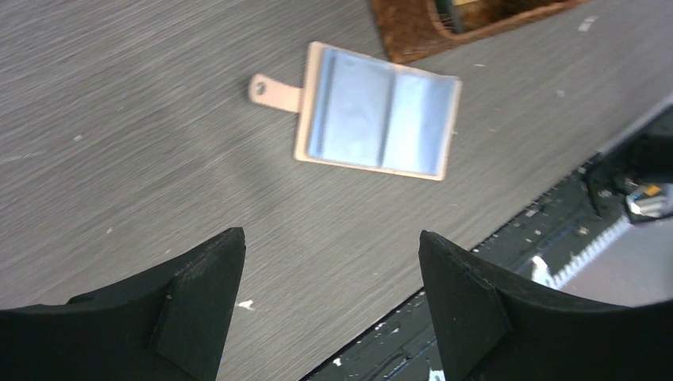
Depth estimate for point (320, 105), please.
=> 0.304 m
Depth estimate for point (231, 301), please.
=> 0.130 m
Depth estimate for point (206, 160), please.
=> 0.283 m
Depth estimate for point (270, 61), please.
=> 0.291 m
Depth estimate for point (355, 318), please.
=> 0.351 m
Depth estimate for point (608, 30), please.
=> 0.420 m
